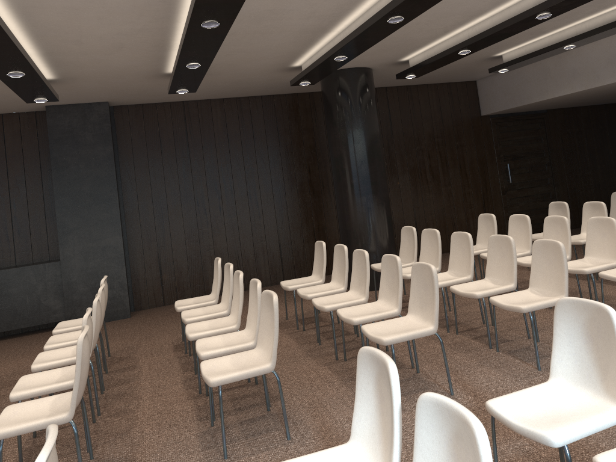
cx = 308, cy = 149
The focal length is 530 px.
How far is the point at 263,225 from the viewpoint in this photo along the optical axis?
8.69 meters

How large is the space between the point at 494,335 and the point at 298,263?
14.4 ft

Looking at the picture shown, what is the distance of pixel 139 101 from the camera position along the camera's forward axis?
26.6 feet

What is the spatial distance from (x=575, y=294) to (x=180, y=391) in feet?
14.3

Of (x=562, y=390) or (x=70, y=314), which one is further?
(x=70, y=314)

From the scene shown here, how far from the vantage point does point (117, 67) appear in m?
5.87

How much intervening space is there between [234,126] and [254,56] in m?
2.70

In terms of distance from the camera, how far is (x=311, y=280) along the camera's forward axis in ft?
20.7

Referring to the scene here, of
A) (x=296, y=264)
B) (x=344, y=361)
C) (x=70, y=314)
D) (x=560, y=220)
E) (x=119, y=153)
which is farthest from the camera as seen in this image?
(x=296, y=264)

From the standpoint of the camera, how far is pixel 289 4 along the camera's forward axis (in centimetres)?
452

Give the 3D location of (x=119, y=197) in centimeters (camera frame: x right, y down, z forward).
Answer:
(-289, 74, 807)

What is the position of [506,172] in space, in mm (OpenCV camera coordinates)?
(3879, 457, 10317)

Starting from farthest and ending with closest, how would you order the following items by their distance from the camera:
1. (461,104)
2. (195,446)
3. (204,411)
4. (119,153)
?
(461,104) > (119,153) > (204,411) > (195,446)

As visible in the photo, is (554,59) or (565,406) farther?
(554,59)

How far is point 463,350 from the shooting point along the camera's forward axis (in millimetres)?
4603

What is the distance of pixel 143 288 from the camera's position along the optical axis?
26.4 feet

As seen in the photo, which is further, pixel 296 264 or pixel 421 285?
pixel 296 264

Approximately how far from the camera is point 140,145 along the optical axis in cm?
821

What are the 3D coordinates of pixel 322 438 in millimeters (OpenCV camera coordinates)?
(90, 1841, 3362)

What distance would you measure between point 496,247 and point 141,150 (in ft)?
18.0

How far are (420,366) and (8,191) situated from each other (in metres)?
6.27

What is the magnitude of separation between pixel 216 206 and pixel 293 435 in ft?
17.4

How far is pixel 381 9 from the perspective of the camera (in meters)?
4.45
